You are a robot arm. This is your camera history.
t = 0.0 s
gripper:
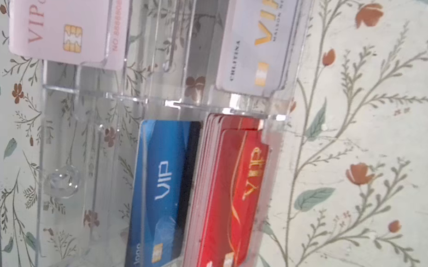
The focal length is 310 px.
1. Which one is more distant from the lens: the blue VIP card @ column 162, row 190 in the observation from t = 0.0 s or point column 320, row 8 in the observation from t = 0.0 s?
Point column 320, row 8 in the observation from t = 0.0 s.
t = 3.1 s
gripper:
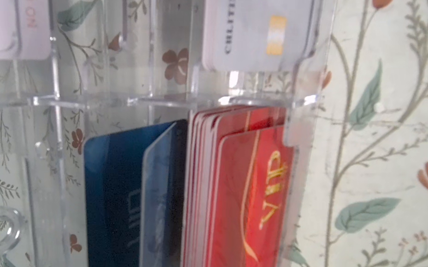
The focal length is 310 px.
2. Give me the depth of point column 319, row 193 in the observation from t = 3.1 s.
5.7 inches.
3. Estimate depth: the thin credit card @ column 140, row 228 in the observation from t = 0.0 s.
6.3 inches.
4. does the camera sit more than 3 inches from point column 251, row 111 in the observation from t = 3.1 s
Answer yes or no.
Yes.
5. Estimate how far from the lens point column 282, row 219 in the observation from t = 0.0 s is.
8.2 inches.
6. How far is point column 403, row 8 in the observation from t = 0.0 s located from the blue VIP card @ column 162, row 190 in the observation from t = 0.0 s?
5.8 inches.
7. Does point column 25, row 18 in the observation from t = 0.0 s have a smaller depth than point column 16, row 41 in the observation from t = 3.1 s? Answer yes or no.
No.
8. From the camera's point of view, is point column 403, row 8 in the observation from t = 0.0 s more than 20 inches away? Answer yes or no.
No.
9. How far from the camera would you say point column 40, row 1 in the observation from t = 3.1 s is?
3.6 inches.
